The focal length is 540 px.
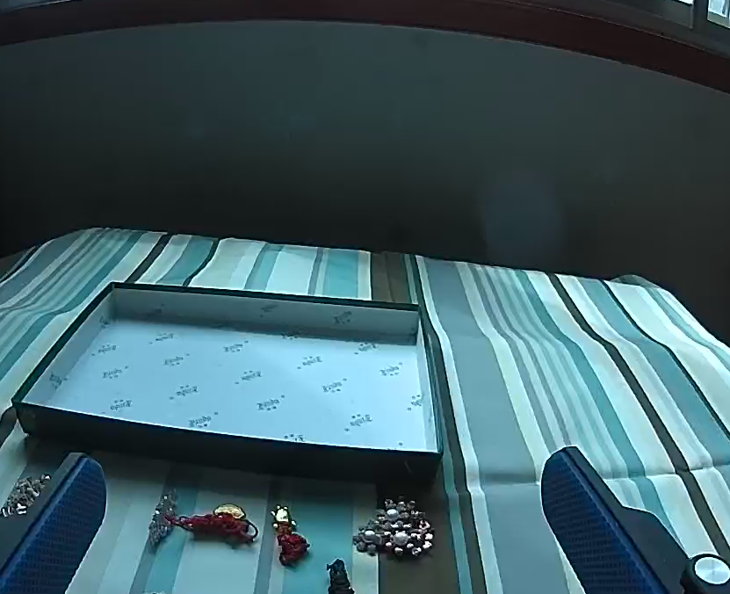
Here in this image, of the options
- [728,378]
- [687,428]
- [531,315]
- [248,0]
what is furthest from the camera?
[248,0]

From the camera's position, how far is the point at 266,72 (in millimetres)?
872

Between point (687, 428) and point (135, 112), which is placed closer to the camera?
point (687, 428)

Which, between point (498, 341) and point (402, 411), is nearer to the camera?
point (402, 411)

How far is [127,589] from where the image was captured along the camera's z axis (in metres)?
0.268

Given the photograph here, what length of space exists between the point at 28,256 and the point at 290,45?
55.2 cm

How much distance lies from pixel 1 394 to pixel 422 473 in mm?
374

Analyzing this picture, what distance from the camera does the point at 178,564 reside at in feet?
0.957

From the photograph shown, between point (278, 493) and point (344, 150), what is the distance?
2.313 ft

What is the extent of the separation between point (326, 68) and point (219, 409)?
26.01 inches

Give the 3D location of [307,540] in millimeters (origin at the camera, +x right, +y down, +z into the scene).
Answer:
(-35, 157, 320)

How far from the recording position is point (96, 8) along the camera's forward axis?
2.614 feet

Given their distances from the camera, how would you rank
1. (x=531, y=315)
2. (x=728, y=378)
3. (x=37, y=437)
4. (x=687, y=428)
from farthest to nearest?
1. (x=531, y=315)
2. (x=728, y=378)
3. (x=687, y=428)
4. (x=37, y=437)

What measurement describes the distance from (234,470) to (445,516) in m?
0.154

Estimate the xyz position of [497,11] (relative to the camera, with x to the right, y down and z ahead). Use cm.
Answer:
(23.5, -48.7, 81.3)

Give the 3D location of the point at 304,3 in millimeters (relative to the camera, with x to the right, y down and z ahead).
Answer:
(-94, -498, 811)

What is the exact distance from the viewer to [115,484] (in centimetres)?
34.1

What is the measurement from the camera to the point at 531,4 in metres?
0.810

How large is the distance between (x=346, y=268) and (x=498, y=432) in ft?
1.125

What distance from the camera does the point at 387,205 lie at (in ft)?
3.228

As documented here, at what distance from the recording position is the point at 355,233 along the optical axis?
1.011 m

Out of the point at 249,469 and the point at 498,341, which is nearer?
the point at 249,469

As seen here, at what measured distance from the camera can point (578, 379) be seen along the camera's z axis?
1.662 feet
